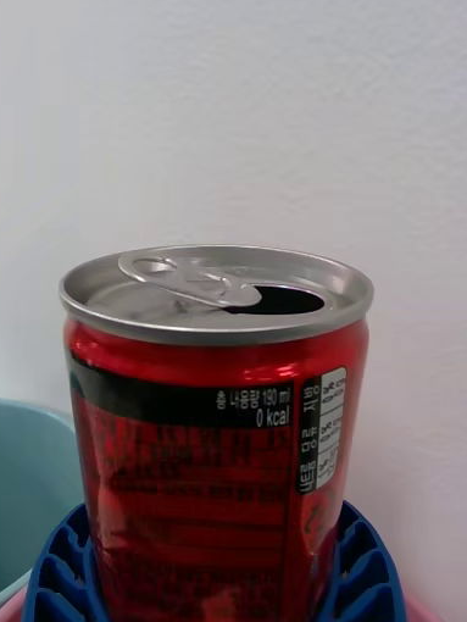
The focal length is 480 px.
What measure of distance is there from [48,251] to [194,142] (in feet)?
0.333

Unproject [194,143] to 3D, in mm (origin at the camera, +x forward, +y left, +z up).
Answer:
(194, 16, 67)

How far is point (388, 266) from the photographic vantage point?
0.563 ft

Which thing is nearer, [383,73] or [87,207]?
[383,73]

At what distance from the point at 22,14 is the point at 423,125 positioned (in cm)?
18.2

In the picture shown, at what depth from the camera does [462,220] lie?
0.518 feet

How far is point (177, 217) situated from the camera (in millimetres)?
205

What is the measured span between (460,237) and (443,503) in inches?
3.94

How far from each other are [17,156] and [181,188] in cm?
9.8

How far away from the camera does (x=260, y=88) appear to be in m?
0.178

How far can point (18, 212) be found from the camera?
24.8 cm

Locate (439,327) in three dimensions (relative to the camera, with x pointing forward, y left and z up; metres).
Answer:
(0.168, -0.071, -0.006)

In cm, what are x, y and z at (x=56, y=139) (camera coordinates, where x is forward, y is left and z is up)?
(22.6, 8.3, 8.0)

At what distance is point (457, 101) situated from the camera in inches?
5.99

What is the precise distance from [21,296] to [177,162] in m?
0.126

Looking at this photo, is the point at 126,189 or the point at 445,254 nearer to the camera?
the point at 445,254

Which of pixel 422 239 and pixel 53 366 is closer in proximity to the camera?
pixel 422 239

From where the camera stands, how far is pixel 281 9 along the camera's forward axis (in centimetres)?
16.9

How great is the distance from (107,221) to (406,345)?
5.53 inches

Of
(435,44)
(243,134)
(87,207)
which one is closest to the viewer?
(435,44)

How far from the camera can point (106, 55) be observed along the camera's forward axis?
203 millimetres

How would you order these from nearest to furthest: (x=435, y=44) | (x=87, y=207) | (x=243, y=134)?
(x=435, y=44)
(x=243, y=134)
(x=87, y=207)

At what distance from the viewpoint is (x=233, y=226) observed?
0.639ft
